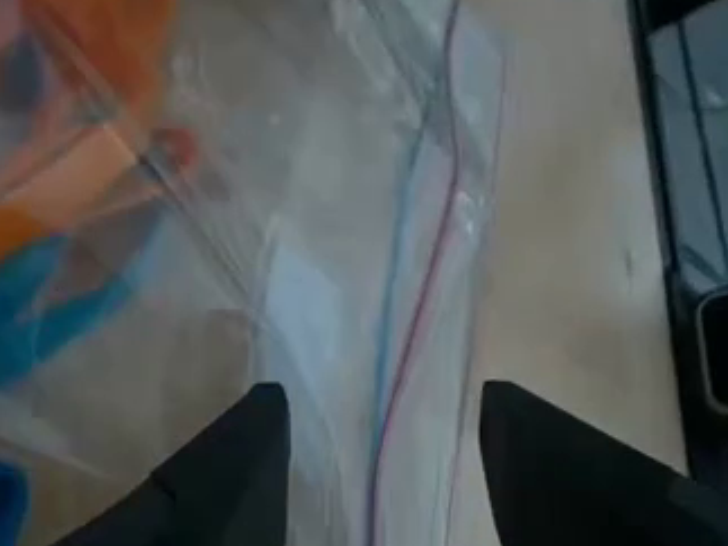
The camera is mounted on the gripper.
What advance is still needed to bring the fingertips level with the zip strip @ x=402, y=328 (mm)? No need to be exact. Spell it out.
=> forty-nine millimetres
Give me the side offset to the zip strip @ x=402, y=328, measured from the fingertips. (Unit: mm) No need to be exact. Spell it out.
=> six millimetres right
